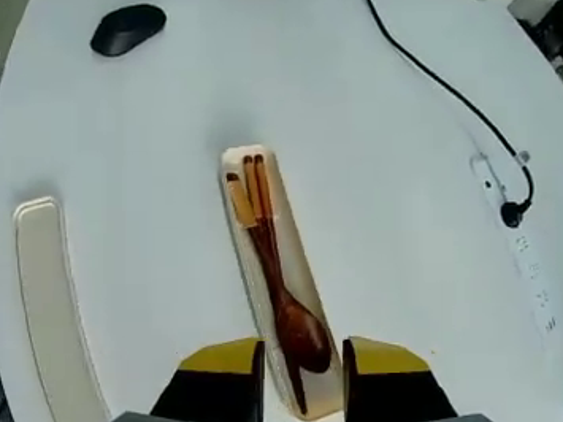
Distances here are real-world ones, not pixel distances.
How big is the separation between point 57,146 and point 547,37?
4.520m

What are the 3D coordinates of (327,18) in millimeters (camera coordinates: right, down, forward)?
(68, -292, 445)

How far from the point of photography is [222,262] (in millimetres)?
282

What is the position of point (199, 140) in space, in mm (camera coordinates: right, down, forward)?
(-82, -69, 320)

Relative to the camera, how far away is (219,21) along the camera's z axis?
0.393m

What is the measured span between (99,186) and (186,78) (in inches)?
6.14

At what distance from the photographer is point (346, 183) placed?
340 mm

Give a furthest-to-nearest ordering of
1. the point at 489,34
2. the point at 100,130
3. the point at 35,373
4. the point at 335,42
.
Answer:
the point at 489,34 → the point at 335,42 → the point at 100,130 → the point at 35,373

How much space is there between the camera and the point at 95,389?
0.215 m

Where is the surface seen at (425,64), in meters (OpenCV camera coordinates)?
(0.228, -0.231, 0.459)

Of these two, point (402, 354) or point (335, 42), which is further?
point (335, 42)

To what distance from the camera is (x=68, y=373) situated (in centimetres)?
21.3

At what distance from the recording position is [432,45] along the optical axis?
490 mm

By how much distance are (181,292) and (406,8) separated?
0.614 meters

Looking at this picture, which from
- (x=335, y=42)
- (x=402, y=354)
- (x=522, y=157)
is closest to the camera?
(x=402, y=354)

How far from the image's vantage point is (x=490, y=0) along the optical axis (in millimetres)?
2419

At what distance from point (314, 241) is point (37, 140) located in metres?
0.306

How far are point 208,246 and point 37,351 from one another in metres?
0.187

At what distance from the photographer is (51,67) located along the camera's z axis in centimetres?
31.2

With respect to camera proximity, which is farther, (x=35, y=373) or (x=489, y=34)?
(x=489, y=34)

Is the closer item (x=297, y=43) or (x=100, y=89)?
(x=100, y=89)

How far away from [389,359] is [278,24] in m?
0.444

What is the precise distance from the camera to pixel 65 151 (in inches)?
11.13
